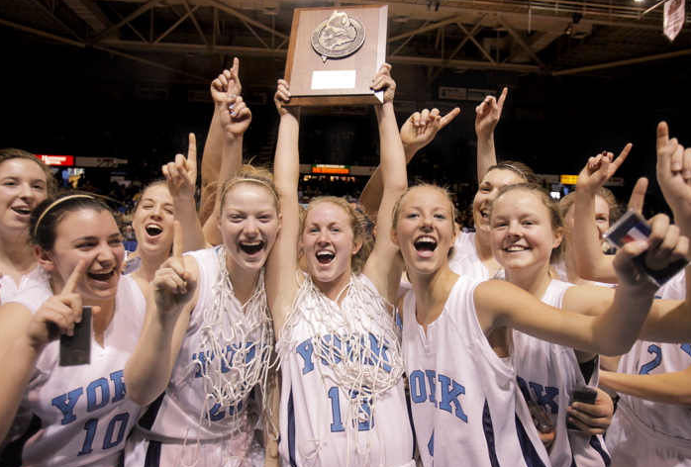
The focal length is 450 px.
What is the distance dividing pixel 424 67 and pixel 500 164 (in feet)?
47.6

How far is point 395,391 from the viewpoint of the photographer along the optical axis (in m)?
1.88

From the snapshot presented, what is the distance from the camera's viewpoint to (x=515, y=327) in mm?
1580

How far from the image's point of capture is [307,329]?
6.36 ft

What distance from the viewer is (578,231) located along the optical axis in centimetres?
206

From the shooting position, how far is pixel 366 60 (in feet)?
7.33

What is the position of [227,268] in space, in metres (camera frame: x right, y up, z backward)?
(-0.56, -0.17, -2.09)

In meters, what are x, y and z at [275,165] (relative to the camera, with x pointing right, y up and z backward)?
(-0.37, 0.36, -2.34)

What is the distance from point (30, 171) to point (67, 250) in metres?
0.95

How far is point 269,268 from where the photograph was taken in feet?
6.83

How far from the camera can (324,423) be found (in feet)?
5.83

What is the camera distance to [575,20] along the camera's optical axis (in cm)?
937

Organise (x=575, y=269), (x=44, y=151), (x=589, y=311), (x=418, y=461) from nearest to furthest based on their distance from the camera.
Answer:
1. (x=589, y=311)
2. (x=418, y=461)
3. (x=575, y=269)
4. (x=44, y=151)

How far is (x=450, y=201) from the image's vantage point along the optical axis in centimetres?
209

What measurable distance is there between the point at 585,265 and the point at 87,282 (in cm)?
210

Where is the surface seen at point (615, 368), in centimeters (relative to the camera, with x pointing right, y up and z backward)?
(127, -63, -212)

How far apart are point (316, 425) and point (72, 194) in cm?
140

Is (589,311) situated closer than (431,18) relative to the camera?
Yes

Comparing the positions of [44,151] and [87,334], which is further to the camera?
[44,151]

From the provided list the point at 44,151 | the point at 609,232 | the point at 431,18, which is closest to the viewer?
the point at 609,232

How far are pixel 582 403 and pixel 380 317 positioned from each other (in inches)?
33.0

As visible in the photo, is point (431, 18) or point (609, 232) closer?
point (609, 232)

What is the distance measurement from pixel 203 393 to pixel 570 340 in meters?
1.45
